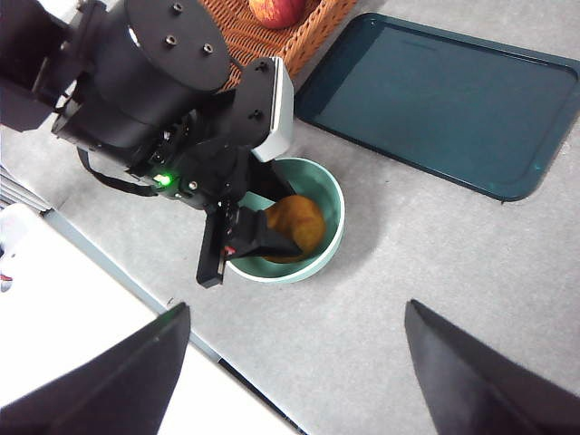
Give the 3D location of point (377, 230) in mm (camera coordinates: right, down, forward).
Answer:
(75, 14, 384)

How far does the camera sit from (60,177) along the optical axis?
0.545 meters

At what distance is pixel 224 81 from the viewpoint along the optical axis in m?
0.224

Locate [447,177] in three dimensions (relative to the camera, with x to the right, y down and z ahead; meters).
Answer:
(0.140, -0.036, 0.381)

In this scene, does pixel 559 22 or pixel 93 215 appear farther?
pixel 93 215

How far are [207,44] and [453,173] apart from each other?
259mm

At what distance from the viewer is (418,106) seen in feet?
1.392

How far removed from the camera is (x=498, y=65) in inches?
16.37

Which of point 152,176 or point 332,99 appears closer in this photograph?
point 152,176

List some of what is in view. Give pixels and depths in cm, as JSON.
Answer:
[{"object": "bowl", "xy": [328, 194], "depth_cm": 38.1}, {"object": "desk", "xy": [426, 263], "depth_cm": 35.8}, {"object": "plate", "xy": [435, 101], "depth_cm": 42.0}]

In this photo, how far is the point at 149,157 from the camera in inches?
9.82

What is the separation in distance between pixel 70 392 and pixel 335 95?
431mm

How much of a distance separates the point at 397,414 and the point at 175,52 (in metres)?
0.294

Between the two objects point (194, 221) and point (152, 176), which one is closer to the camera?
point (152, 176)

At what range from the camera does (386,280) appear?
0.362 meters

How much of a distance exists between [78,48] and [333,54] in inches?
13.60

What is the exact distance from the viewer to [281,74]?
249mm

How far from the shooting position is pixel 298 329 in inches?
14.41
